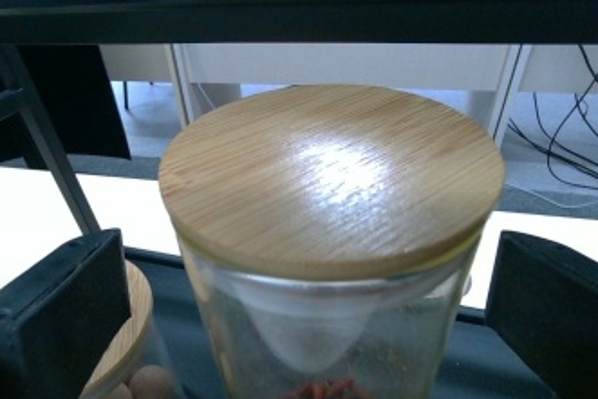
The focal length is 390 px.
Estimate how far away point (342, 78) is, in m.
1.476
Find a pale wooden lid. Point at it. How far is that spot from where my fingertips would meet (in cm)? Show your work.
Where the fingertips would meet: pixel (301, 240), depth: about 11.2 cm
Pale wooden lid: pixel (331, 183), depth: about 7.2 cm
Forward = object depth - fingertip depth = 7.2 - 11.2 = -4.0 cm
Right of the fingertips: about 0.2 cm
Down from the fingertips: about -1.3 cm
Straight-line distance = sqrt(forward^2 + right^2 + down^2) = sqrt((-4.0)^2 + 0.2^2 + (-1.3)^2) = 4.2 cm
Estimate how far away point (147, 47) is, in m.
1.496
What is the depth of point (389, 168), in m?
0.074
